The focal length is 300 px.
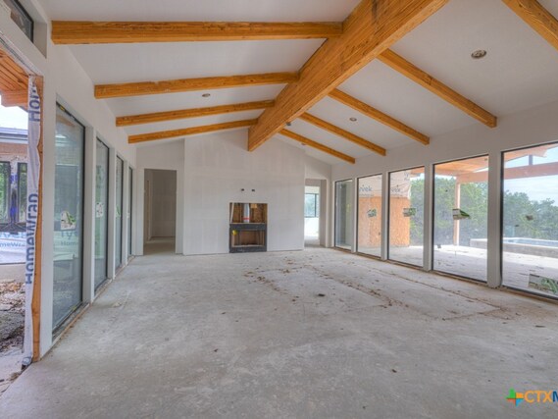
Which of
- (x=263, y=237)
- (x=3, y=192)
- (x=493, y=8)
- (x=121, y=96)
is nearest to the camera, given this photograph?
(x=493, y=8)

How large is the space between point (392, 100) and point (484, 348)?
4202 millimetres

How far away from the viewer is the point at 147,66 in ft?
12.3

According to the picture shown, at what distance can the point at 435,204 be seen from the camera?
6405 mm

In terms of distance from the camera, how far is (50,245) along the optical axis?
266cm

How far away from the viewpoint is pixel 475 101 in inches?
188

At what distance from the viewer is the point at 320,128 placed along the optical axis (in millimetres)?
7534

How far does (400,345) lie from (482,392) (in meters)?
0.78

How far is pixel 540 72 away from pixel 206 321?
17.2ft

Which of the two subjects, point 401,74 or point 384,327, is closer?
point 384,327

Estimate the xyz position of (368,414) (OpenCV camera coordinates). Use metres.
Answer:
(0.57, 1.31, 1.89)

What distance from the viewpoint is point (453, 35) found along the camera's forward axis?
356 cm

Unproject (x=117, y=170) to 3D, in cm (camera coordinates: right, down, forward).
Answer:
(-317, -77, 581)

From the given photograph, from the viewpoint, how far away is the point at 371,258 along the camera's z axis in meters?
8.10

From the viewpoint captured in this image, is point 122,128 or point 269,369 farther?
point 122,128

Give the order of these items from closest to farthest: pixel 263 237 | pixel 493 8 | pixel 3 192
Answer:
pixel 493 8, pixel 3 192, pixel 263 237

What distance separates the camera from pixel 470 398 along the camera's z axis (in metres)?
2.06

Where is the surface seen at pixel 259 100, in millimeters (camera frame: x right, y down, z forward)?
(-418, -2323, 6307)

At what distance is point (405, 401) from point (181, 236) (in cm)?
729

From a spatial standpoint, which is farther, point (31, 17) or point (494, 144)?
point (494, 144)

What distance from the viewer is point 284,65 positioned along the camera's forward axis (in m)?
4.65

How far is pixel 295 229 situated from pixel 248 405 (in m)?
7.44

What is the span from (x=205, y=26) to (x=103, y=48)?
1150mm
